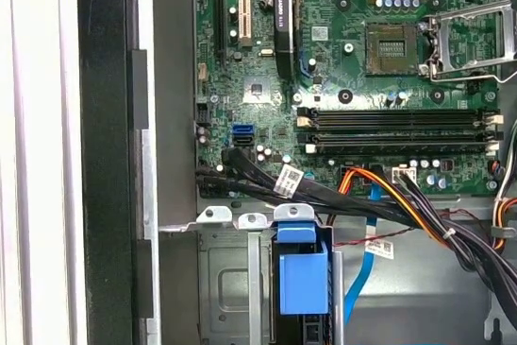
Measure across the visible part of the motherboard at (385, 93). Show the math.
Actual size ≈ 24.5 cm
Edges: (196, 93), (497, 93)
Size in pixels = 497 - 196 = 301 px
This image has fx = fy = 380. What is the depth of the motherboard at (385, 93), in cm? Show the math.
Depth = focal length · actual size / size in pixels = 380 · 24.5 / 301 = 30.9 cm
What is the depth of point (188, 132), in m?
0.276
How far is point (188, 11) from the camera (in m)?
0.287
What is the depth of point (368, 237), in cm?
25.8
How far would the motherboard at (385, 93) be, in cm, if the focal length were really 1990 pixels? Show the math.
Depth = focal length · actual size / size in pixels = 1990 · 24.5 / 301 = 162.0 cm
